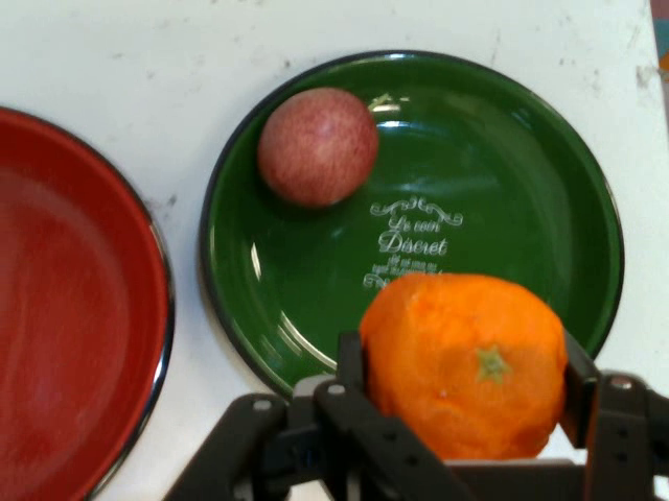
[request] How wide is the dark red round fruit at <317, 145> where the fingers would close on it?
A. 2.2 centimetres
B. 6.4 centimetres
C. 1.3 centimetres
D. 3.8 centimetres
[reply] B
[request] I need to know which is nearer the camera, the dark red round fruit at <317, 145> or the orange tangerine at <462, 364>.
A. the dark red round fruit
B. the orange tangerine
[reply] B
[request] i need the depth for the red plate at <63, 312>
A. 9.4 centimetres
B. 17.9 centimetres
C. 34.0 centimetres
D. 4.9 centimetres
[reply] C
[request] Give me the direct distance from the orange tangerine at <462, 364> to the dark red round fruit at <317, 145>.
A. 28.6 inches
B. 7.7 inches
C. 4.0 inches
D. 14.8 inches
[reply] B
